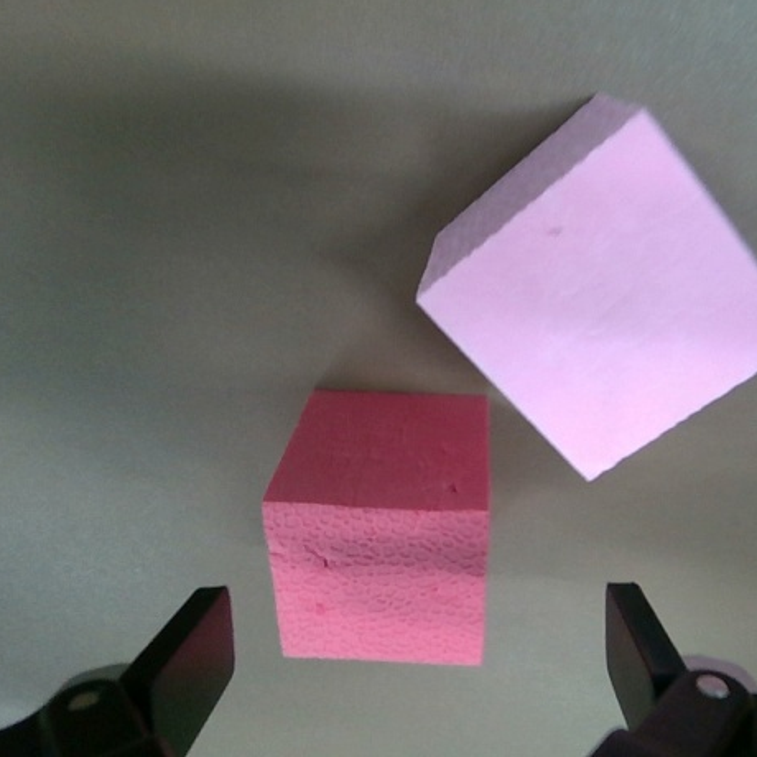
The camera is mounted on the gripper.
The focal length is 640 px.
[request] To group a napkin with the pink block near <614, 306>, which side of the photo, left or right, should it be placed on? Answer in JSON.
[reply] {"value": "right"}
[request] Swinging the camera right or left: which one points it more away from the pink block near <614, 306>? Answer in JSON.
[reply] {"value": "left"}
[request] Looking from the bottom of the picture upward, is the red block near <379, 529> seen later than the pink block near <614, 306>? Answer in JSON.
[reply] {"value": "no"}
